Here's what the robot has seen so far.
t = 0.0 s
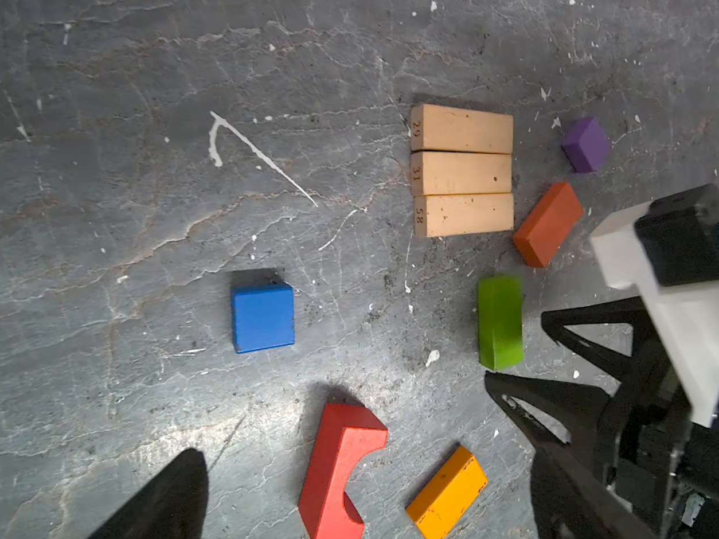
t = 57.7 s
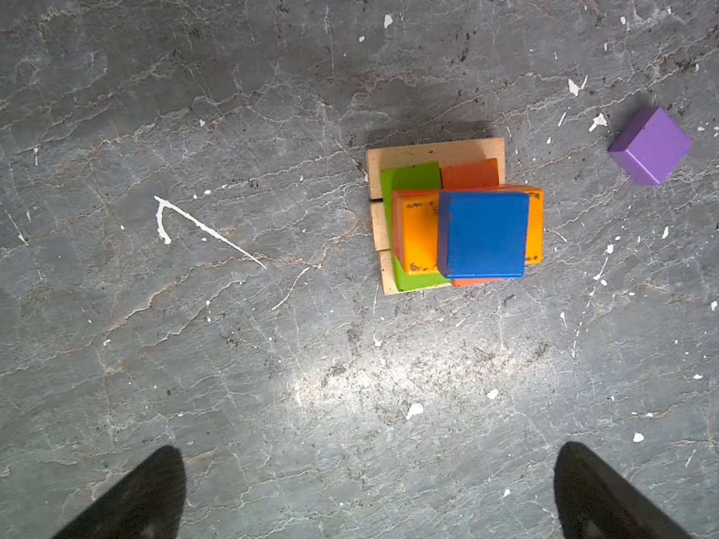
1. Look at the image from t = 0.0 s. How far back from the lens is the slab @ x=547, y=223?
~290 mm
